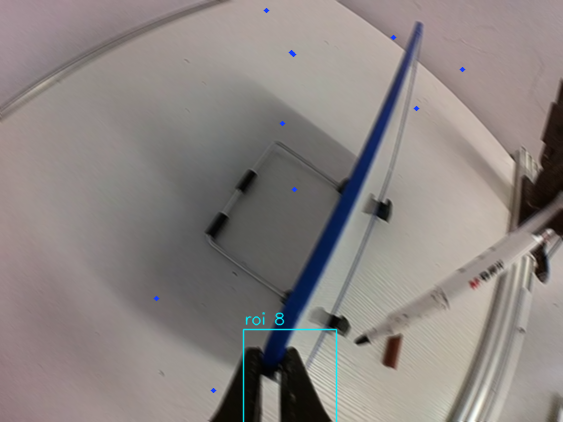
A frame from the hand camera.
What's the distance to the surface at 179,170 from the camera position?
Its depth is about 323mm.
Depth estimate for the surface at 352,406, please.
265mm or so.
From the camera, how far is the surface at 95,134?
Roughly 311mm from the viewpoint.
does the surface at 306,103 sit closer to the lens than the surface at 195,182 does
no
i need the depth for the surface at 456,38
The camera is 525mm from the surface at 456,38.
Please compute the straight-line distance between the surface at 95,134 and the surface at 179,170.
~119mm
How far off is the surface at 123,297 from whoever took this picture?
Roughly 253mm from the viewpoint.
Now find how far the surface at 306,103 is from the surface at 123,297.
~349mm
